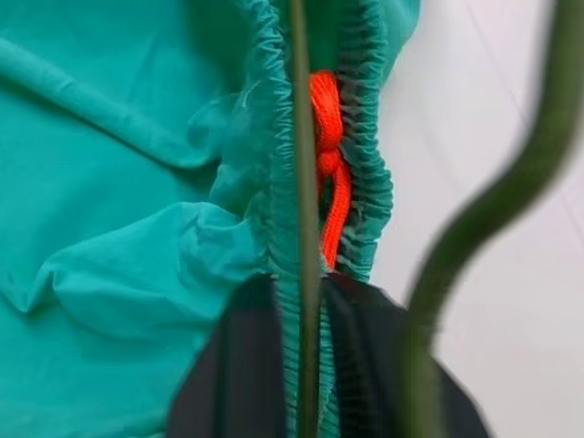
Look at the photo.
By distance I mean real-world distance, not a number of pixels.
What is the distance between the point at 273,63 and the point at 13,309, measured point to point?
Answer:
0.108 m
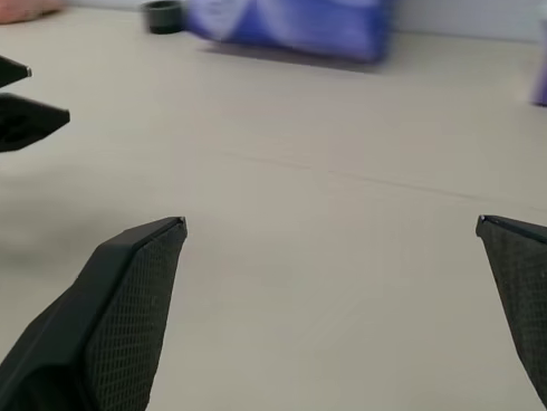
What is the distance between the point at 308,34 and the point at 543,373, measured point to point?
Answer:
0.457 m
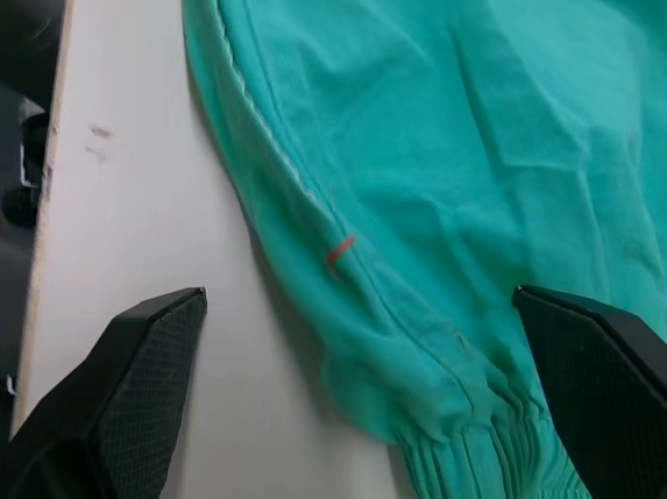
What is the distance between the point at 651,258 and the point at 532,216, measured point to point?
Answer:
0.048 m
